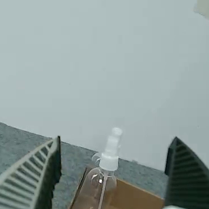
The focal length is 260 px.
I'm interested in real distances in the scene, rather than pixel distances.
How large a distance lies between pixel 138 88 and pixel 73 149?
0.633ft

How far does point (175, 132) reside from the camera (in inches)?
22.85

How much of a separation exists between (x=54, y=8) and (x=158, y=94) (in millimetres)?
273

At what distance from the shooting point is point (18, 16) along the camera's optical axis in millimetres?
494

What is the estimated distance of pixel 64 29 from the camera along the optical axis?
504 millimetres

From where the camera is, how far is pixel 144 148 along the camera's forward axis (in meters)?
0.605

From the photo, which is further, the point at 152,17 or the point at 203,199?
the point at 152,17

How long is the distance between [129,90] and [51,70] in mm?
173

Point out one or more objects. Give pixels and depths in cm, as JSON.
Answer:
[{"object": "white wall", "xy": [77, 48], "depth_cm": 52.0}, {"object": "open brown cardboard box", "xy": [133, 201], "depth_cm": 42.4}]

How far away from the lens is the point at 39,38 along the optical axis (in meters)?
0.513

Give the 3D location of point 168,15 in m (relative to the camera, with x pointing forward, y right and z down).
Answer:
(0.482, 0.118, -0.166)

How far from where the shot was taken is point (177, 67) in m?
0.522

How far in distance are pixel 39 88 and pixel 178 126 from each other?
31.7 centimetres

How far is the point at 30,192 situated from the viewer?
3.40 inches

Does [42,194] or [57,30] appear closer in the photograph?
[42,194]

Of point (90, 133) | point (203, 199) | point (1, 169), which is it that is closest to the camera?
point (203, 199)

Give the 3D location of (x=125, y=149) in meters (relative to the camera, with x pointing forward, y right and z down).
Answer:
(0.608, 0.048, 0.105)

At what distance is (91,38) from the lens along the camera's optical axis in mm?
510
